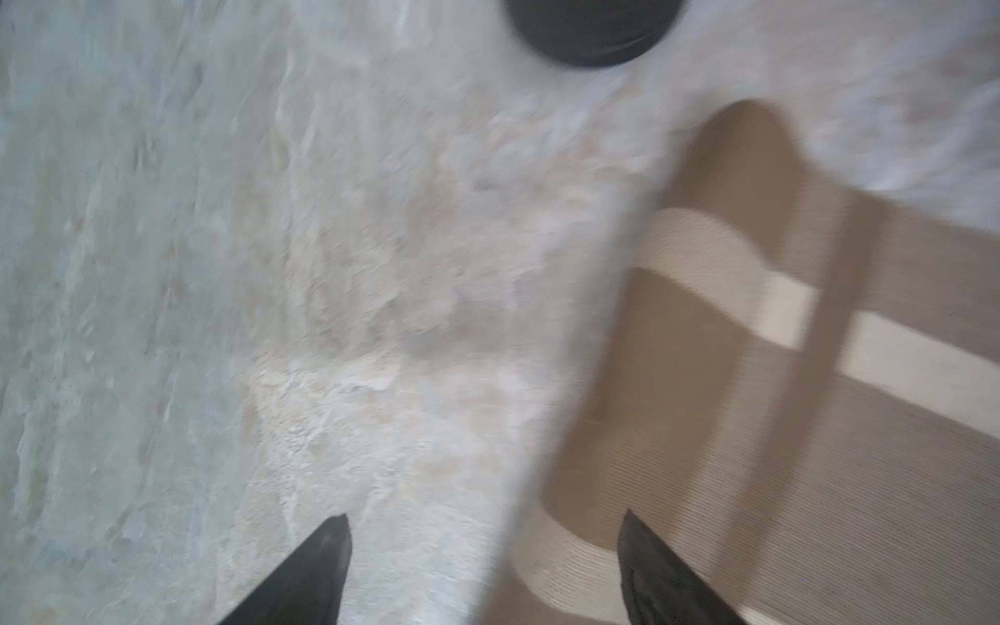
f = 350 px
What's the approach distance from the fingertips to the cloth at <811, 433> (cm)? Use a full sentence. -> The cloth at <811, 433> lies ahead of the gripper tips, along the gripper axis, by 7.3 centimeters.
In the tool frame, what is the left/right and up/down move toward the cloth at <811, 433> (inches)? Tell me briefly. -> You'd move 6.5 inches right and 1.5 inches down.
